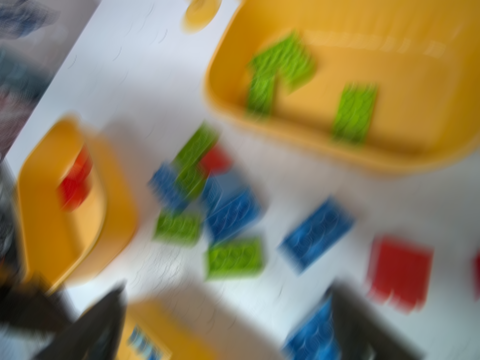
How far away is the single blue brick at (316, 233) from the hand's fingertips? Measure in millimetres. roughly 135 millimetres
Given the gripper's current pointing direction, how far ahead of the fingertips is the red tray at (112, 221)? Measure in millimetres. roughly 149 millimetres
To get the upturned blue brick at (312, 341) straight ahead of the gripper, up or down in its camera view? down
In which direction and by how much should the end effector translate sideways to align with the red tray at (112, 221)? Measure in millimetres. left 141 millimetres
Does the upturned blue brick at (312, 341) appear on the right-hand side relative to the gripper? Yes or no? yes
